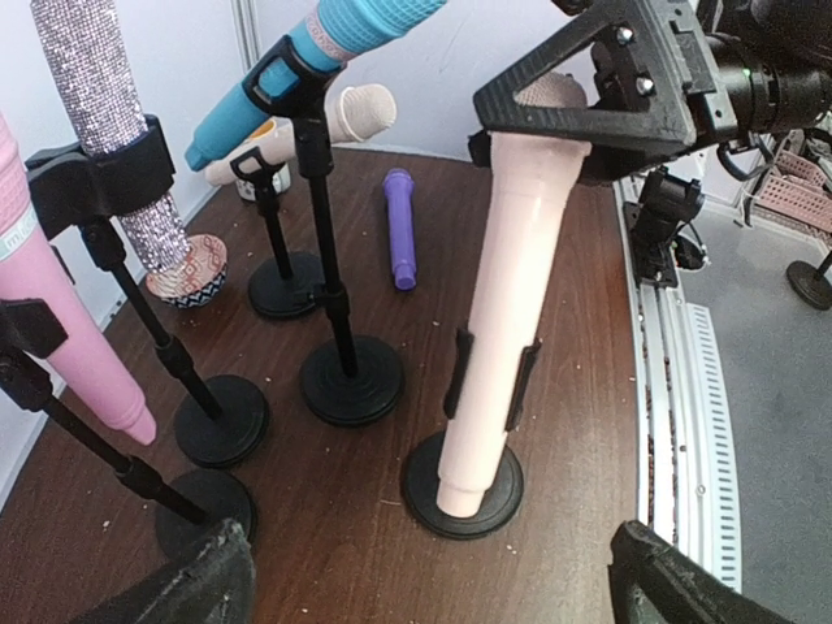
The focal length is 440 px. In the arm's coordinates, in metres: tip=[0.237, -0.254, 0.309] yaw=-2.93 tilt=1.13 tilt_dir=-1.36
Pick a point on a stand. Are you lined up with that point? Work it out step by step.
Stand: at (354, 376)
Going straight down, the gripper lands at: (432, 612)
Error right in the picture ≈ -0.082 m
Error up in the picture ≈ 0.230 m
Picture right, in the arm's axes = (cos(yaw), sin(yaw)) = (cos(-2.93), sin(-2.93)) = (-0.978, -0.210)
Picture up, in the arm's axes = (-sin(yaw), cos(yaw)) = (0.210, -0.978)
Move = error right · picture right + error up · picture up = -0.082 · (-0.978, -0.210) + 0.230 · (0.210, -0.978) = (0.128, -0.208) m
Goal = tip + move = (0.237, -0.254) + (0.128, -0.208) = (0.365, -0.462) m
Length of the move = √(0.128² + (-0.208)²) = 0.244 m
Lined up (within 0.02 m)? 0.244 ≥ 0.02, so no
